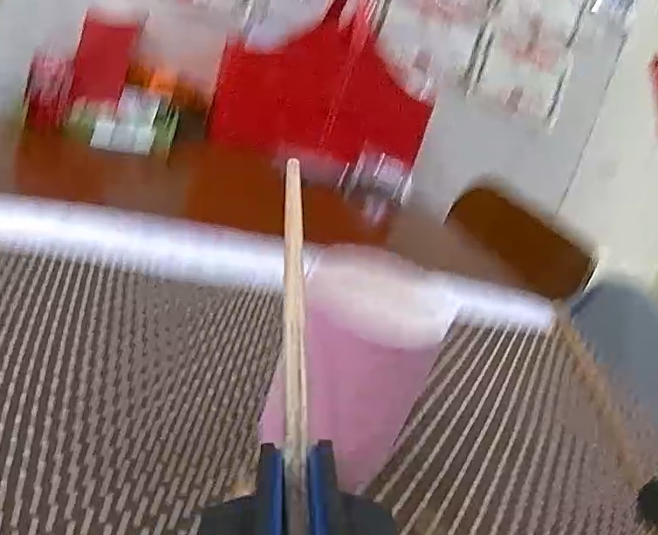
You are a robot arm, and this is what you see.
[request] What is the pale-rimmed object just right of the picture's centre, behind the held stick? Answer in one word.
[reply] Cup
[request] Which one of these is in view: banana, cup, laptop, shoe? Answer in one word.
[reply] Cup
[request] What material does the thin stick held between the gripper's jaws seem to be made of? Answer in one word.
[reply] Wood
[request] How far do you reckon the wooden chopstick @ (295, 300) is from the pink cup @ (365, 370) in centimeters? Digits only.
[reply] 10.1
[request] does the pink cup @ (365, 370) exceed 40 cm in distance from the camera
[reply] no
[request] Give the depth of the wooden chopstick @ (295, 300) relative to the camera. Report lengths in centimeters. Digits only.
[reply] 16.3
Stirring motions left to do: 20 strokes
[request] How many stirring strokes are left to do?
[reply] There are 20 strokes left to do.
